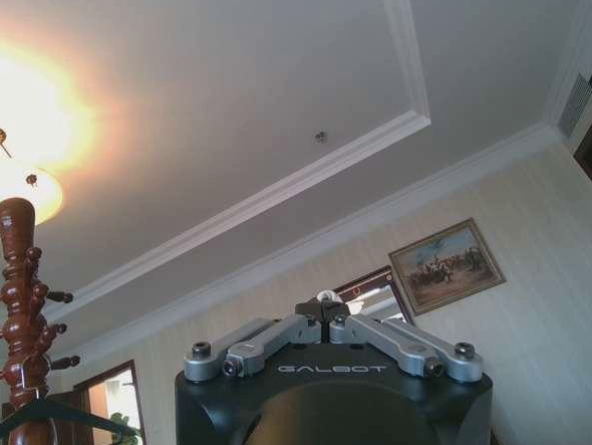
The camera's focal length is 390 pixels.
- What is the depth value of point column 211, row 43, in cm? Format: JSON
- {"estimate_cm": 180.2}
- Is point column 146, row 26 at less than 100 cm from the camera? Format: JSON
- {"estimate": false}
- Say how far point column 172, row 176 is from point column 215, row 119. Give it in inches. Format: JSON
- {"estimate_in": 22.7}
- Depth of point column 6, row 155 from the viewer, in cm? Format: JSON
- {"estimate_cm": 192.8}
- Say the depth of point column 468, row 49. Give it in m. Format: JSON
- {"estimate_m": 2.257}
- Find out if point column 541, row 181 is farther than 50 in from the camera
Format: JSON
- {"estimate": true}
